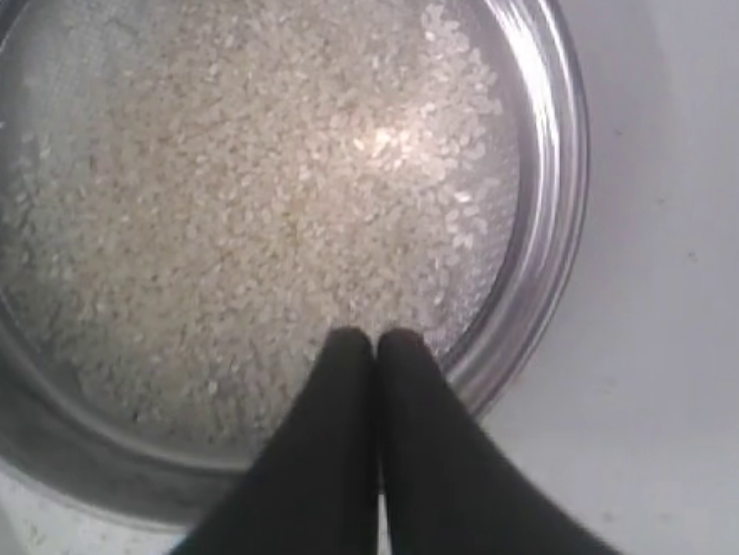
**Give the depth of pixel (607, 455) relative to the camera. A rough figure will do.**
~0.26 m.

**What depth would a depth sensor at the camera report for pixel (490, 361)? A rough figure will do.**
~0.25 m.

**how far apart pixel (562, 433) and pixel (4, 197)
A rough figure will do.**
~0.19 m.

**Report the point-to-point distance between pixel (382, 116) and pixel (490, 361). A rough figure will do.**
~0.08 m.

**Estimate the real-world distance between pixel (156, 453) and pixel (595, 136). A rough figure will do.**
~0.17 m.

**Pixel (562, 433) closer than 0.49 m to the lens?**
Yes.

**Depth reading at pixel (595, 136)? A rough figure will do.**
~0.25 m.

